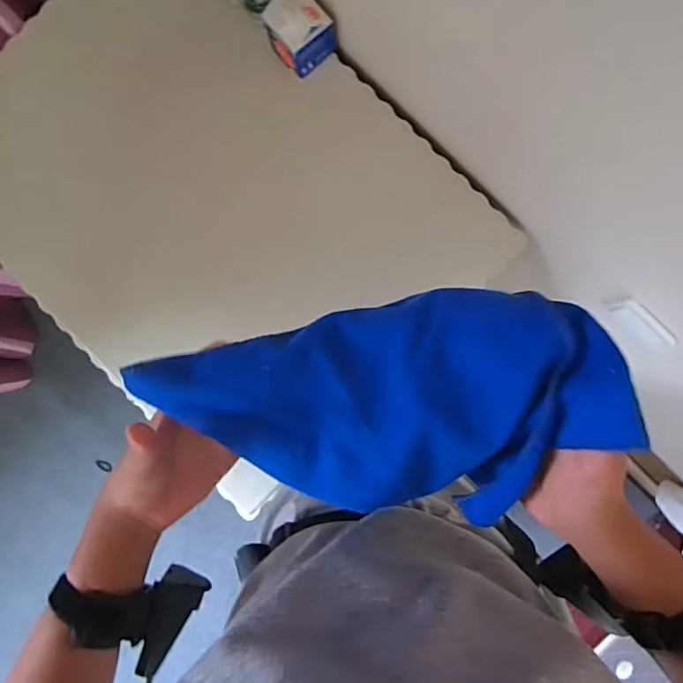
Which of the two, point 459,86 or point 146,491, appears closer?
point 146,491

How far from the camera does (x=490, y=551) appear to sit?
0.419m

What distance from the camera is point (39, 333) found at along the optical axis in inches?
53.07

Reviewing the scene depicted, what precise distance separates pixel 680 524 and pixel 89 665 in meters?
1.195

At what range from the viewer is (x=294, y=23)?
2.322ft

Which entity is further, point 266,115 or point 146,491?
point 266,115

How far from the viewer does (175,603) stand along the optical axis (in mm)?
405

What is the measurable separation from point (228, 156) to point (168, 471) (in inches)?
23.18

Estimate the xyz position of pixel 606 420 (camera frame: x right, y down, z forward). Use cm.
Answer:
(13.9, 4.1, 27.7)

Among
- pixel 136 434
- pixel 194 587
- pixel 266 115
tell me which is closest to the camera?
pixel 136 434

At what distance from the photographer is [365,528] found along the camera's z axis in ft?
1.352

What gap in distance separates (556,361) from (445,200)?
56.1 cm

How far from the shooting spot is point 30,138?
0.767 metres

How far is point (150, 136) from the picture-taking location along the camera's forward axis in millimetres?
787

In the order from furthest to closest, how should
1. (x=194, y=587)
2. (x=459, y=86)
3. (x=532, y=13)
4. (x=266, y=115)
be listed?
(x=266, y=115) → (x=459, y=86) → (x=532, y=13) → (x=194, y=587)

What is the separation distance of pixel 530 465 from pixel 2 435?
1.542 m

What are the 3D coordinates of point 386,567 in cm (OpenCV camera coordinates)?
(3.1, 15.4, 36.0)

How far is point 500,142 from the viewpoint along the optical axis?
0.754 metres

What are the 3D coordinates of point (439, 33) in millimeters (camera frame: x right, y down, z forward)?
(130, -411, 706)

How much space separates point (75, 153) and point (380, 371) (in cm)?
66.8

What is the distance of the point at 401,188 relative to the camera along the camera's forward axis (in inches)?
32.29

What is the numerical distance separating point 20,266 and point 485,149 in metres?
0.697

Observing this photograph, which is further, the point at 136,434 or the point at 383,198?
the point at 383,198
